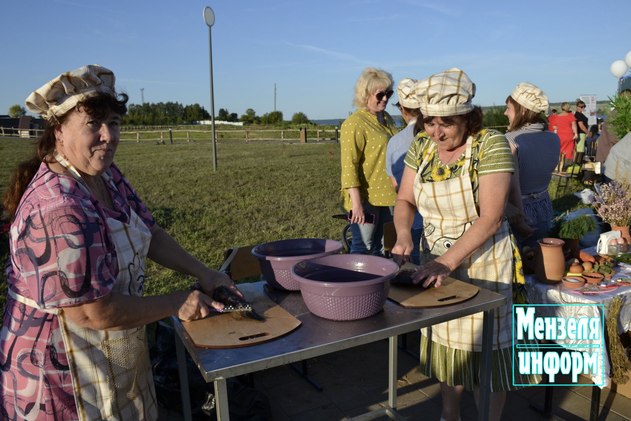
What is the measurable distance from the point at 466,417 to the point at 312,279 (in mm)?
1650

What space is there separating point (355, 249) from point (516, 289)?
1530 mm

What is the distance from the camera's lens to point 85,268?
1.31 metres

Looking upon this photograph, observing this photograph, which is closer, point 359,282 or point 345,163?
point 359,282

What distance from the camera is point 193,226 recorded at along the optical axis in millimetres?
7457

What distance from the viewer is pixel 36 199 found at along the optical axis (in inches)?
53.0

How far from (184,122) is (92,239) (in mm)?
77135

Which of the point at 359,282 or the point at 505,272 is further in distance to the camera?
the point at 505,272

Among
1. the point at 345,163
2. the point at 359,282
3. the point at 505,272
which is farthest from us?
the point at 345,163

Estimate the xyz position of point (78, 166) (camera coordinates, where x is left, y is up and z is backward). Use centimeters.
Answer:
(74, 14, -149)

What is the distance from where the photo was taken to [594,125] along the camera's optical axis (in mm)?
13938

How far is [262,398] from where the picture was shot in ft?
8.91

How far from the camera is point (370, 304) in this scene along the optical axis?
1.62 meters

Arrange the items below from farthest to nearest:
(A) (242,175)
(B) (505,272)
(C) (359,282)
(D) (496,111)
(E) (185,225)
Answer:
(D) (496,111)
(A) (242,175)
(E) (185,225)
(B) (505,272)
(C) (359,282)

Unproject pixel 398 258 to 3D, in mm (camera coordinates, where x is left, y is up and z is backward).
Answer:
(-378, -216, -2174)

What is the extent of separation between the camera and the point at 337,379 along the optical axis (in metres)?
3.27

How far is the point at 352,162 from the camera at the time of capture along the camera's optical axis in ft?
11.8

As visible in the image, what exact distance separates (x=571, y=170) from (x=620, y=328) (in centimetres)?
745

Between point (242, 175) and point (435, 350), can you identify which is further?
point (242, 175)

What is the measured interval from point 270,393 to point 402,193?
1611 millimetres

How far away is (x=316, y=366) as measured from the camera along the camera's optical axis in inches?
136

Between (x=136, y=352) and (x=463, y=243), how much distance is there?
1.36 meters

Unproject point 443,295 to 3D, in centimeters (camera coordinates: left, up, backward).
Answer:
(-50, -33, -185)
